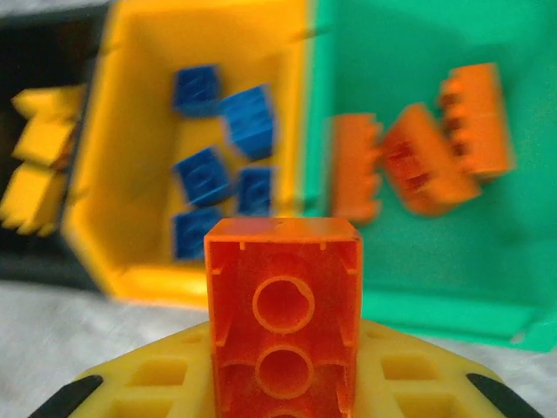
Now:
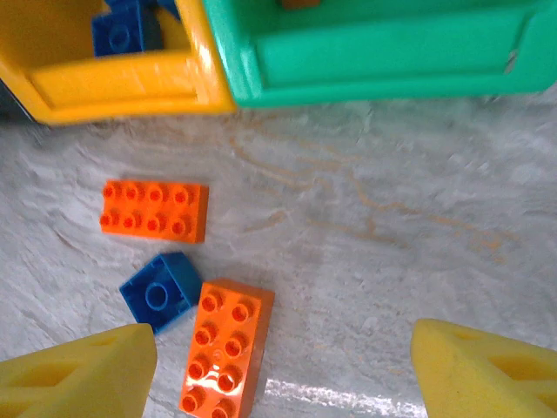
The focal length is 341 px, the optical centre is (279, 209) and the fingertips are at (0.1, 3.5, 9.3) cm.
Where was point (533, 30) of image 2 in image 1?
[538, 328]
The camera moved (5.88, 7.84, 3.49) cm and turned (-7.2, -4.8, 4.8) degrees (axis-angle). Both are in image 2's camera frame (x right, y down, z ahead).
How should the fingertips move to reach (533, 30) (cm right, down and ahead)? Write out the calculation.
Match in image 1: (538, 328)
Lens distortion: small
Corrected for the turn = (538, 328) rotated by (7.2, 4.8, -4.8) degrees = (584, 265)
Shift in y = 265 - 30 = 235 px
Pixels from centre = 265 - 209 = 56 px
Depth = (focal length · move down - pixels from centre · move ahead) / shift = (341 · 7.84 - 56 · 3.49) / 235 = (2673.44 - 195.44) / 235 = 2478 / 235 = 10.5 cm
Right of the camera = (x - centre x) · depth / focal length = (533 - 279) · 10.5 / 341 = 7.8 cm
Down from the camera = (y - centre y) · depth / focal length = (30 - 209) · 10.5 / 341 = -5.5 cm
From the fingertips = (right, down, depth) - fingertips = (7.8, -5.5, 10.5) - (0.1, 3.5, 9.3) = (7.7, -9.0, 1.2) cm
Between the fingers? no
